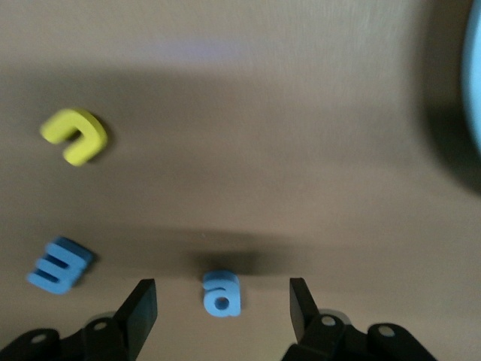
* **width across the small blue letter at [222, 292] (m):** 0.023
